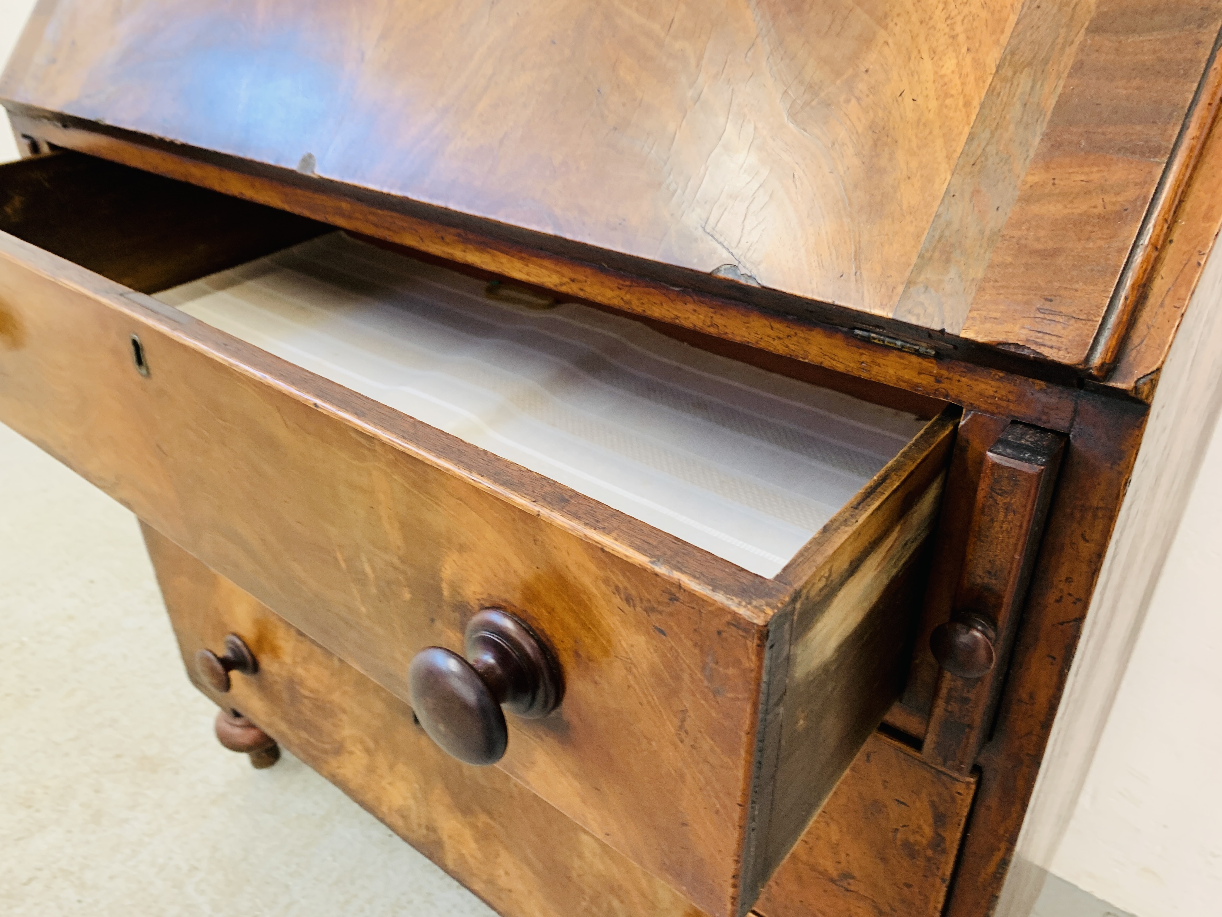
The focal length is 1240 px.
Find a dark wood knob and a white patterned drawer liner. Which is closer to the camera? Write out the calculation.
Dark wood knob: at (483, 686), depth: about 50.9 cm
White patterned drawer liner: at (566, 391), depth: about 75.3 cm
Depths: 50.9 < 75.3
Answer: dark wood knob
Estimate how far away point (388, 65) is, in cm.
68.8
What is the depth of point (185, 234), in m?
0.976
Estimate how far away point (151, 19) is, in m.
0.833
